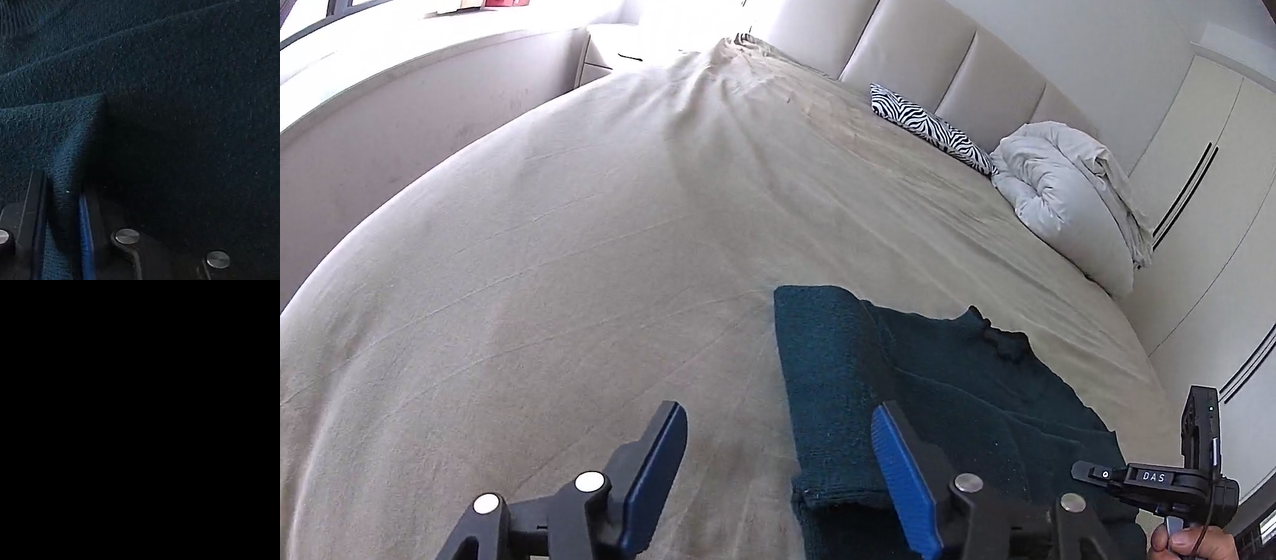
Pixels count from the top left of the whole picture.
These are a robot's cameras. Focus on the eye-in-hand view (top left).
Operator: Calculate the distance from the dark teal knit sweater at pixel (213, 91) to the surface at (137, 265). Give it in millimeters. Roughly is fine.
Robot: 72 mm
Operator: Which of the surface at (209, 77) and the surface at (137, 265) is at the greater distance from the camera?
Robot: The surface at (209, 77)
Operator: In this photo, does the dark teal knit sweater at pixel (213, 91) lie less than 60 mm from the point the shot was taken from?
Robot: No
Operator: The surface at (158, 159) from the surface at (174, 157), distance, in millimeters? Roughly is fine.
Robot: 6 mm
Operator: how far away is the surface at (102, 105) from the surface at (53, 193)
Give it in millimeters. Roughly is fine.
Robot: 37 mm
Operator: what is distance of the surface at (174, 157) to the camera
Give it in millimeters. Roughly is fine.
Robot: 114 mm
